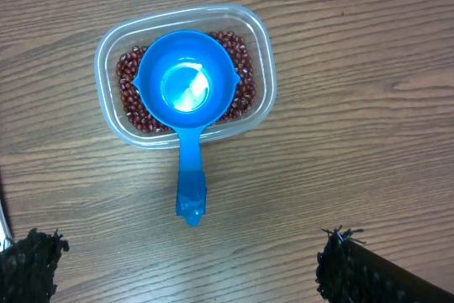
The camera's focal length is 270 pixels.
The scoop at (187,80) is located 20.9 cm from the end effector's fingertips.
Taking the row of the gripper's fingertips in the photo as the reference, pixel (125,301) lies below it.
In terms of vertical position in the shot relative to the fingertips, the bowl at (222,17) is further up.
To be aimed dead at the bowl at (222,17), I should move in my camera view up.
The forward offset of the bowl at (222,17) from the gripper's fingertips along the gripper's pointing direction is 19.8 cm.
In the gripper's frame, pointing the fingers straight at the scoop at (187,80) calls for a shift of 0.7 cm to the left and 2.1 cm up.
